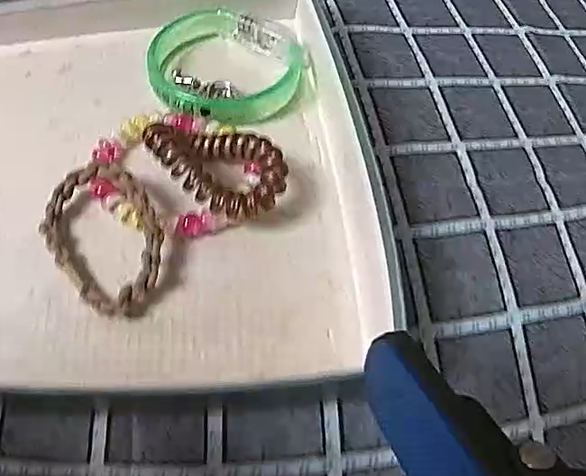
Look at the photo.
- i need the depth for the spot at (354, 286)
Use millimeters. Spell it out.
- two hundred ten millimetres
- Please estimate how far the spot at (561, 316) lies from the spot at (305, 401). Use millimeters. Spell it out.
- one hundred twelve millimetres
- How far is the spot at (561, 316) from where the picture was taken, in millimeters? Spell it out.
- two hundred eleven millimetres
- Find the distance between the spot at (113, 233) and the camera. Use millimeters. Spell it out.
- two hundred eleven millimetres
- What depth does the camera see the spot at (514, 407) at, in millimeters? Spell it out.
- one hundred ninety-one millimetres
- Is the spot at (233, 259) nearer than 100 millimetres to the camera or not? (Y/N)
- N
